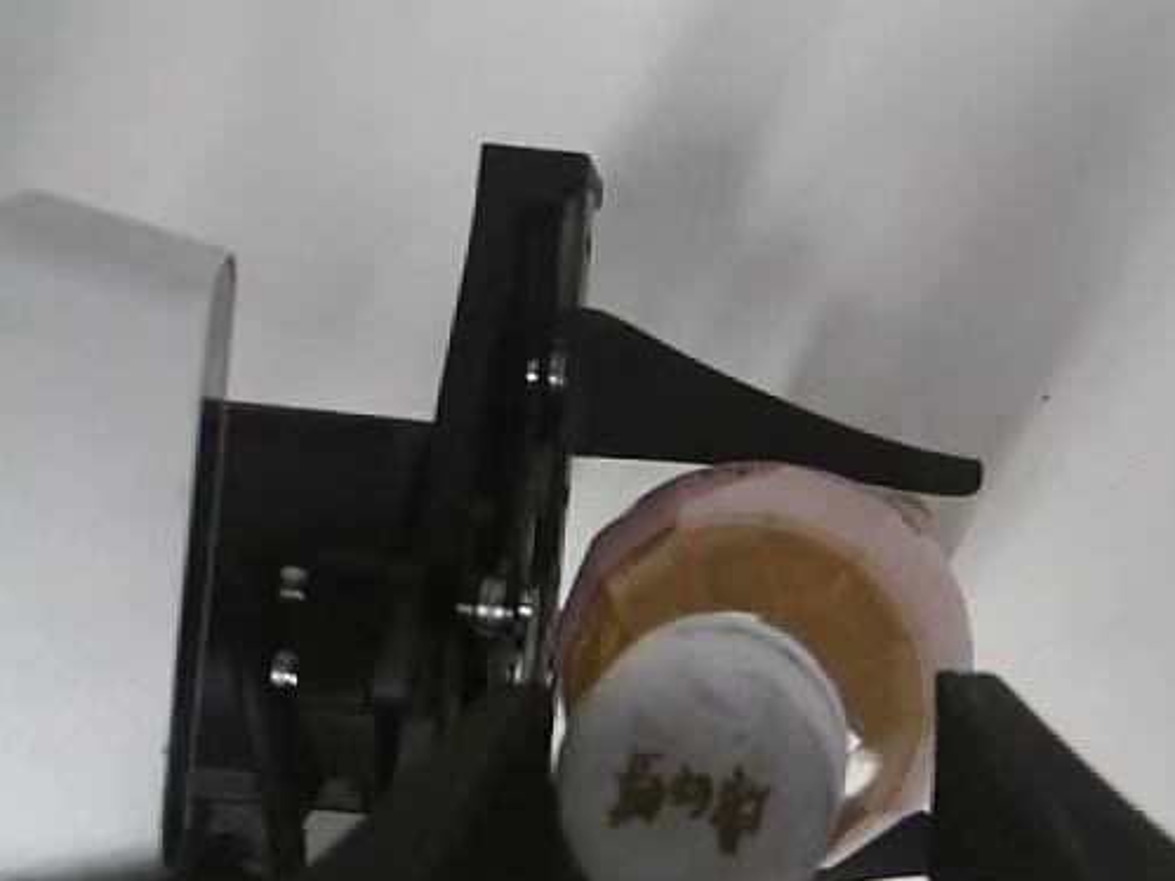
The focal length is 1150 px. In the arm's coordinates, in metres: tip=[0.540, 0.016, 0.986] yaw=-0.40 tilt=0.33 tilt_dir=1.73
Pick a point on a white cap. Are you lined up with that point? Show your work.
White cap: at (700, 764)
Where the gripper would land: (745, 765)
Gap right in the image ≈ -0.004 m
Gap up in the image ≈ 0.002 m
Image right, in the arm's axes = (cos(yaw), sin(yaw)) = (cos(-0.40), sin(-0.40)) = (0.921, -0.389)
Image up, in the arm's axes = (-sin(yaw), cos(yaw)) = (0.389, 0.921)
Move = gap right × image right + gap up × image up = -0.004 × (0.921, -0.389) + 0.002 × (0.389, 0.921) = (-0.003, 0.003) m
Target = tip + move = (0.540, 0.016) + (-0.003, 0.003) = (0.537, 0.019) m
Distance to move = √((-0.003)² + 0.003²) = 0.004 m
Lined up (within 0.02 m)? 0.004 < 0.02, so yes
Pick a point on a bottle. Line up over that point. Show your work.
Bottle: at (759, 630)
Where the gripper would land: (745, 765)
Gap right in the image ≈ -0.001 m
Gap up in the image ≈ 0.012 m
Image right, in the arm's axes = (cos(yaw), sin(yaw)) = (cos(-0.40), sin(-0.40)) = (0.921, -0.389)
Image up, in the arm's axes = (-sin(yaw), cos(yaw)) = (0.389, 0.921)
Move = gap right × image right + gap up × image up = -0.001 × (0.921, -0.389) + 0.012 × (0.389, 0.921) = (0.004, 0.011) m
Target = tip + move = (0.540, 0.016) + (0.004, 0.011) = (0.544, 0.027) m
Distance to move = √(0.004² + 0.011²) = 0.012 m
Lined up before the move (within 0.02 m)? 0.012 < 0.02, so yes
